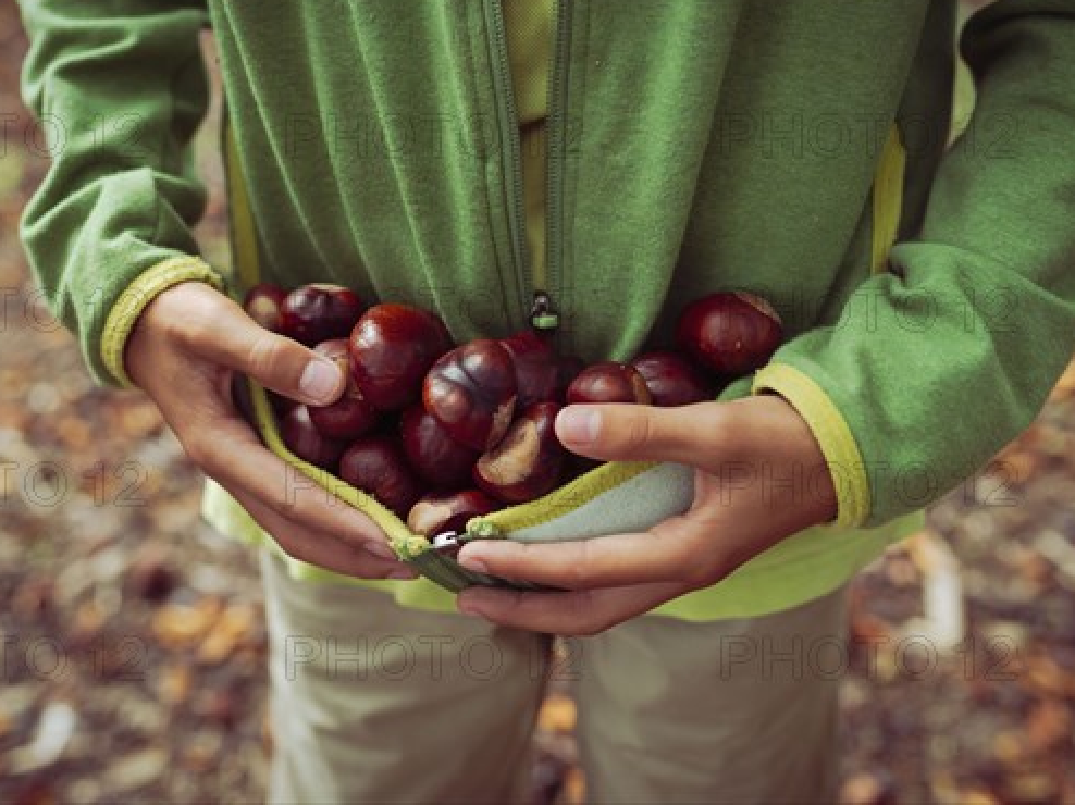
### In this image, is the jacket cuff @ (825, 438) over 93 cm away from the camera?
nope

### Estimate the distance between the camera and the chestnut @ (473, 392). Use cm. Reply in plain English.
Approximately 49.8 cm.

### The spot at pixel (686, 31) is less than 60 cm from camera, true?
yep

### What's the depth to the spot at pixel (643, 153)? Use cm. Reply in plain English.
Somewhere near 49.6 cm.

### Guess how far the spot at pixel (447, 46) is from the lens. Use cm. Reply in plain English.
Somewhere near 49.5 cm.

